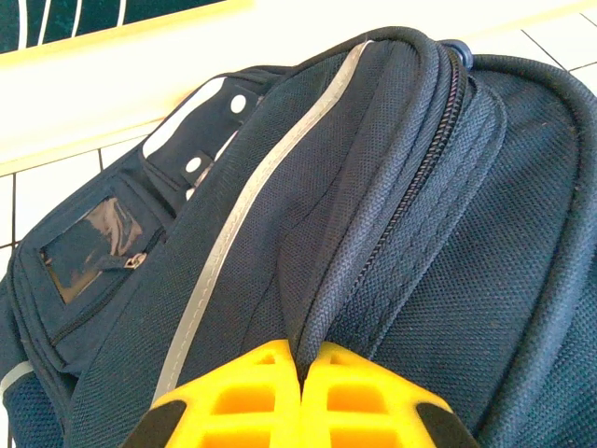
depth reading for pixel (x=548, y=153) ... 10 cm
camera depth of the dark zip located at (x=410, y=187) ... 9 cm
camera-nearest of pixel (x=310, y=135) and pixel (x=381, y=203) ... Pixel (x=381, y=203)
